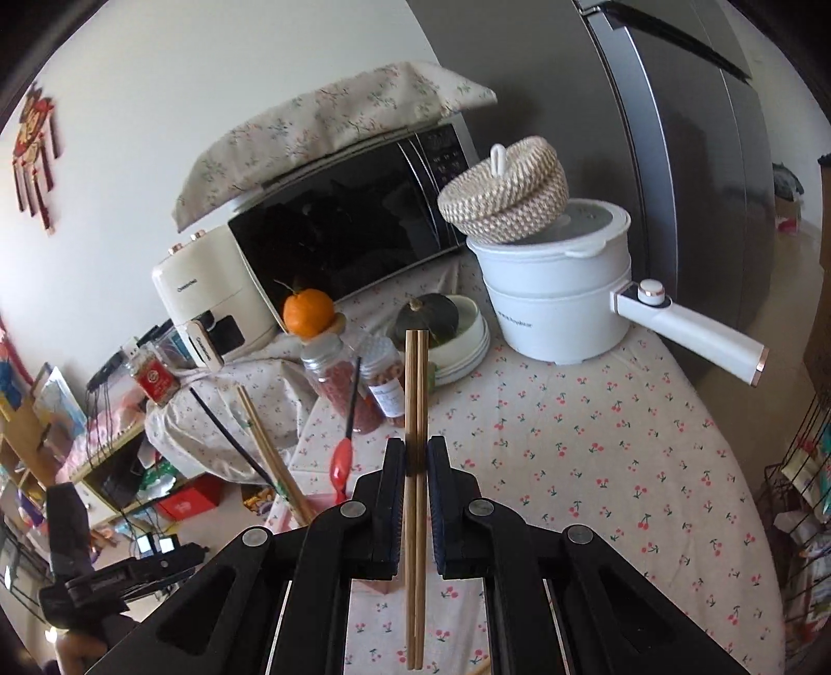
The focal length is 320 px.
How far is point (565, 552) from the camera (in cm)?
6.0
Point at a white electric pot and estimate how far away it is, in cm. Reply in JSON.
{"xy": [561, 291], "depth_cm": 33.8}
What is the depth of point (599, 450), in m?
0.301
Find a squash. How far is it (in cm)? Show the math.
Pixel: (452, 333)
Opposite edges: (394, 321), (458, 320)
Size in pixels = √((458 − 394)² + (321 − 320)²) = 64 px
Real size ≈ 9.5 cm
Depth = focal length × real size / size in pixels = 320 × 9.5 / 64 = 47.5 cm
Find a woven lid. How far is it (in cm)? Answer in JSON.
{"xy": [507, 185], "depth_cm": 28.7}
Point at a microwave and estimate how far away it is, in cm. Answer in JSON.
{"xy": [343, 229], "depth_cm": 52.0}
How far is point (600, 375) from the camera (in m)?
0.377
